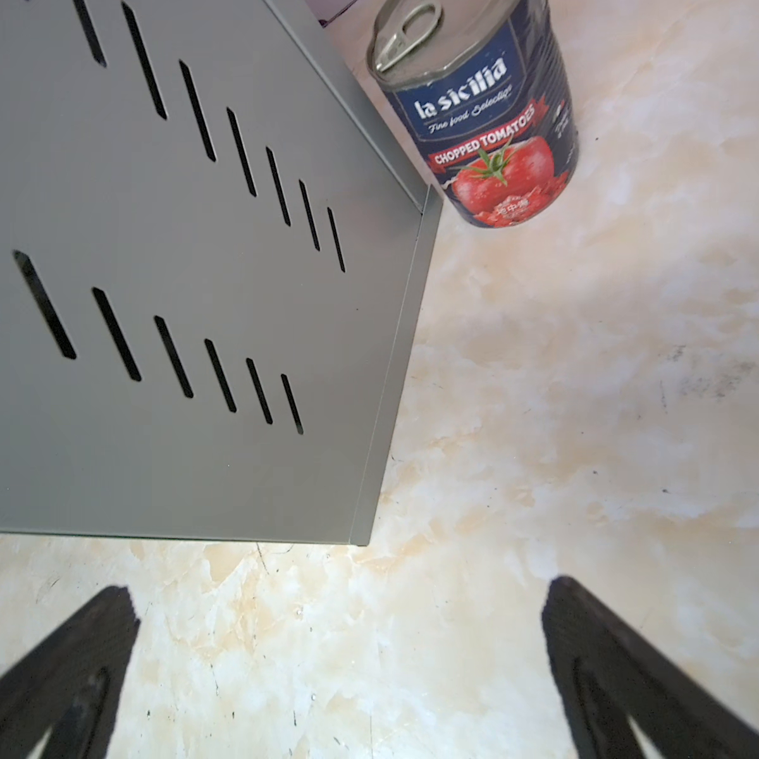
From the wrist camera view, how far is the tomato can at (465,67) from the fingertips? about 7.2 inches
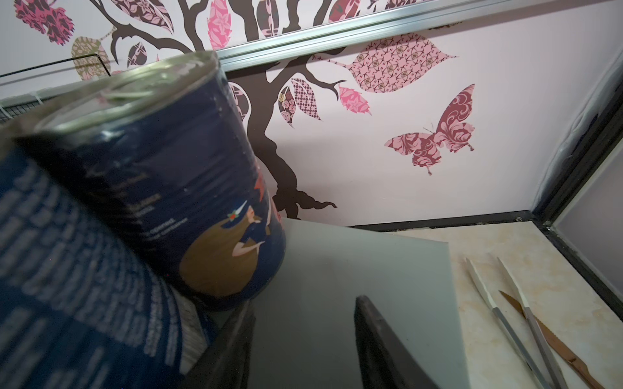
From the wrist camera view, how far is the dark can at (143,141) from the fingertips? about 3.3 inches
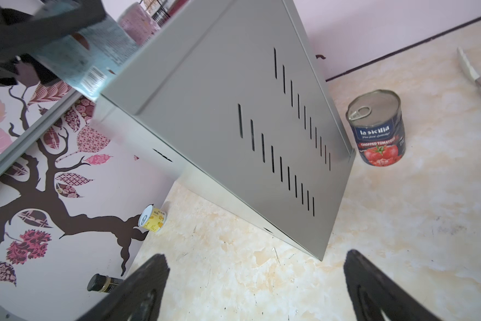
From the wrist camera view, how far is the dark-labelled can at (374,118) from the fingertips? about 11.0 inches
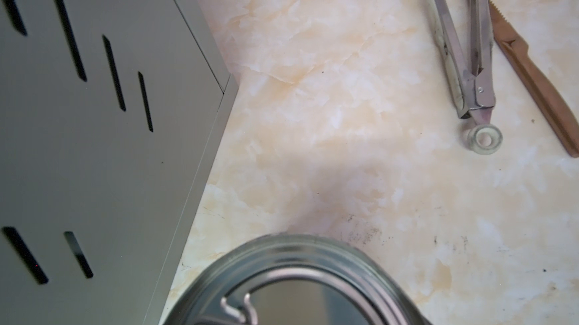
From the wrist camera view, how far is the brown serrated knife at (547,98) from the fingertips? about 10.7 inches
